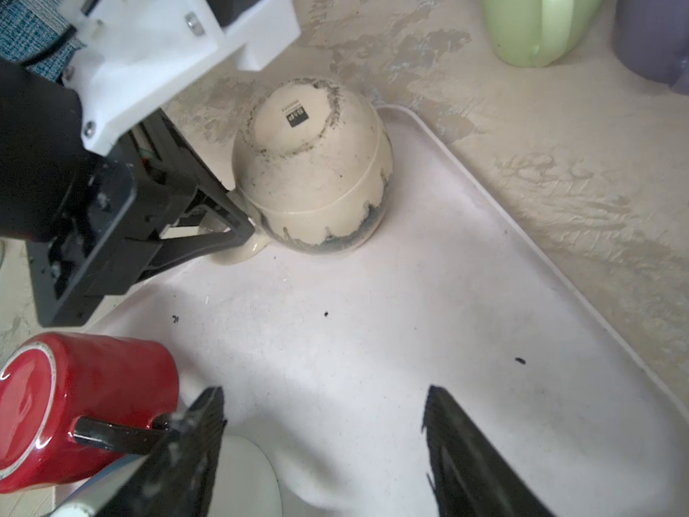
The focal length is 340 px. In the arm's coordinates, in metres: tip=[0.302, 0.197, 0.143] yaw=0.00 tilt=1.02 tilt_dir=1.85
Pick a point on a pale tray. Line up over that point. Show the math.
Pale tray: at (422, 286)
Spot straight below the gripper: (409, 411)
Error right in the image ≈ 0.016 m
Error up in the image ≈ 0.066 m
Image right, in the arm's axes = (cos(yaw), sin(yaw)) = (cos(0.00), sin(0.00)) = (1.000, 0.000)
Image up, in the arm's axes = (-sin(yaw), cos(yaw)) = (0.000, 1.000)
Move = error right * image right + error up * image up = 0.016 * (1.000, 0.000) + 0.066 * (0.000, 1.000) = (0.016, 0.066) m
New position = tip + move = (0.302, 0.197) + (0.016, 0.066) = (0.318, 0.263) m
Length of the move = sqrt(0.016^2 + 0.066^2) = 0.068 m
Lined up already (within 0.02 m)? 0.068 >= 0.02, so no
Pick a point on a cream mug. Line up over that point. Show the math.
Cream mug: at (313, 165)
Spot straight below the gripper: (409, 411)
Error right in the image ≈ -0.017 m
Error up in the image ≈ 0.103 m
Image right, in the arm's axes = (cos(yaw), sin(yaw)) = (cos(0.00), sin(0.00)) = (1.000, 0.000)
Image up, in the arm's axes = (-sin(yaw), cos(yaw)) = (0.000, 1.000)
Move = error right * image right + error up * image up = -0.017 * (1.000, 0.000) + 0.103 * (0.000, 1.000) = (-0.017, 0.103) m
New position = tip + move = (0.302, 0.197) + (-0.017, 0.103) = (0.285, 0.300) m
Length of the move = sqrt((-0.017)^2 + 0.103^2) = 0.104 m
Lined up already (within 0.02 m)? 0.104 >= 0.02, so no
